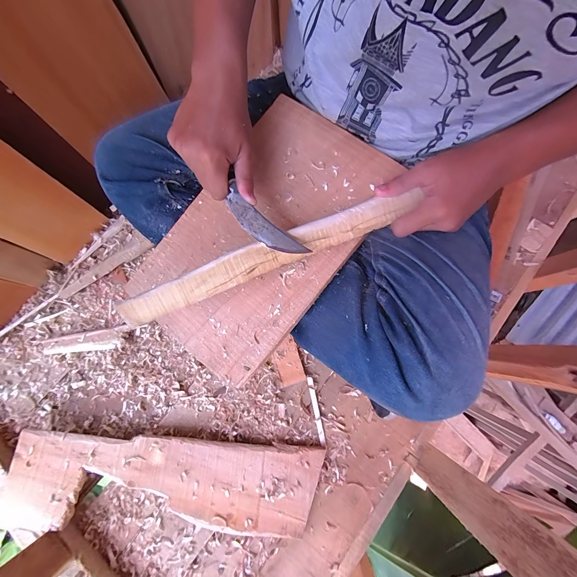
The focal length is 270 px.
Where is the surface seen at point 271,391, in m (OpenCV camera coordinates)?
(-0.029, 0.177, 0.461)

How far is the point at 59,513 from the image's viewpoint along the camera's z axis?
39.0cm

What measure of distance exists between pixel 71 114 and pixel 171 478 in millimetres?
552

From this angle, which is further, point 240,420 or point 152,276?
point 240,420

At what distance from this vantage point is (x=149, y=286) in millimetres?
340

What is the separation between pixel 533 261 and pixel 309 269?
0.485m

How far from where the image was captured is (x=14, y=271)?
0.446 metres

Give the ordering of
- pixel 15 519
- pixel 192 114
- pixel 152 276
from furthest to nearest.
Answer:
1. pixel 15 519
2. pixel 152 276
3. pixel 192 114

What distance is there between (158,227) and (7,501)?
1.465ft

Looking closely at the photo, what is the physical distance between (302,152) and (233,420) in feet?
1.389

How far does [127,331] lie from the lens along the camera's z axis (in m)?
0.478

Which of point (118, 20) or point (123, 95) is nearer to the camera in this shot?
point (118, 20)

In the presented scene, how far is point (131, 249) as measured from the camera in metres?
0.504

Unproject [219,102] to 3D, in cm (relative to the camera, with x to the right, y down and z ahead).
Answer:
(-6.7, -18.2, 26.3)

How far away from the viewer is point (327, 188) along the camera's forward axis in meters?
0.323

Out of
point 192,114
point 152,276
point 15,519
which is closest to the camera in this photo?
point 192,114

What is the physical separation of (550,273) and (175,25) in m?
0.746

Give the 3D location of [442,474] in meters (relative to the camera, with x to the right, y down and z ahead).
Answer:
(0.213, 0.257, 0.372)

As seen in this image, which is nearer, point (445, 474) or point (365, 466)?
point (445, 474)

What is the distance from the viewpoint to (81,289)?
0.491 meters

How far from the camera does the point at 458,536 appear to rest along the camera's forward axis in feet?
2.257

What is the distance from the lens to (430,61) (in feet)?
0.708

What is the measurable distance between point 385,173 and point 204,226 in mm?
228
